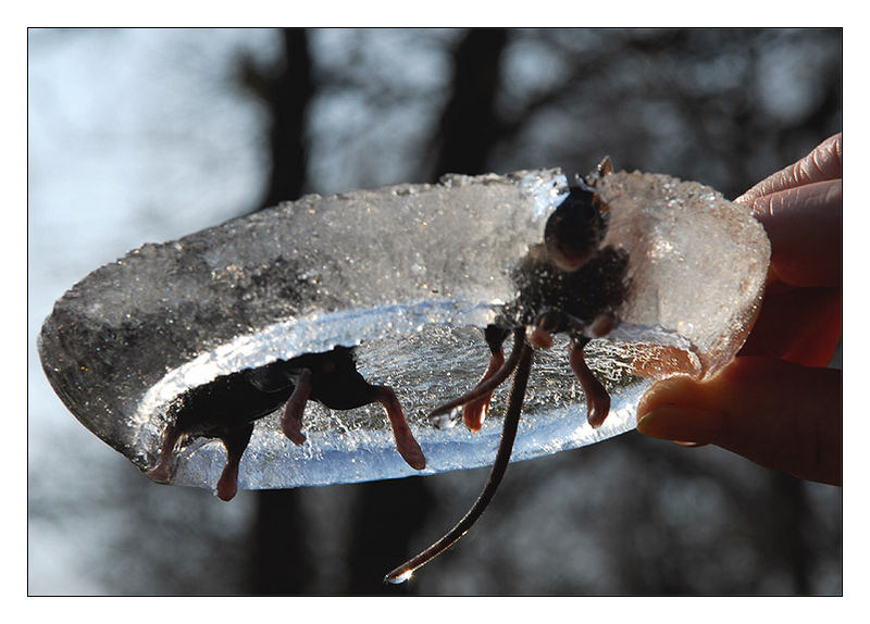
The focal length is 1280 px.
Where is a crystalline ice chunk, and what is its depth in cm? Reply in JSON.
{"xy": [393, 316], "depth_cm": 26.7}
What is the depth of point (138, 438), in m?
0.309
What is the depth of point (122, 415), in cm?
30.0
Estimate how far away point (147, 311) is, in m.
0.278
